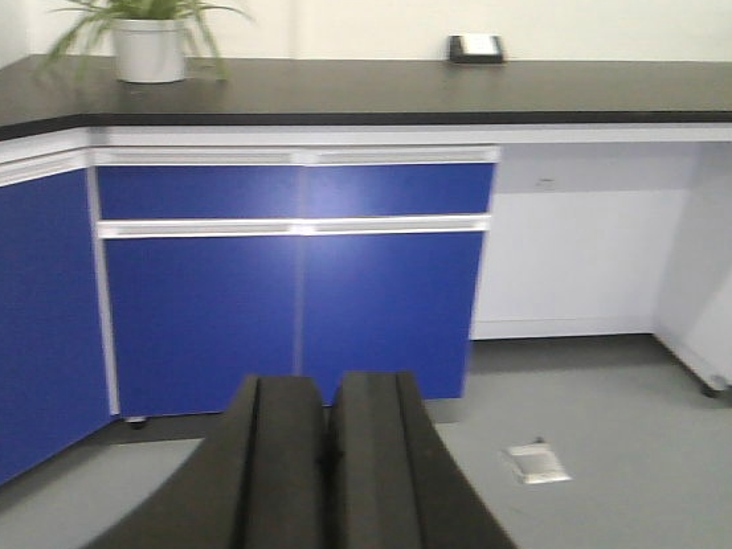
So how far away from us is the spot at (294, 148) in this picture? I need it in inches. 48.5
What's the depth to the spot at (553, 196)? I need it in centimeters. 176.6
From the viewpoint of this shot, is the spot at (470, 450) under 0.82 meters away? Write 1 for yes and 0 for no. 0
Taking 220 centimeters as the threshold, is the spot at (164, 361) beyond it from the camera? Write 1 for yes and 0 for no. 0
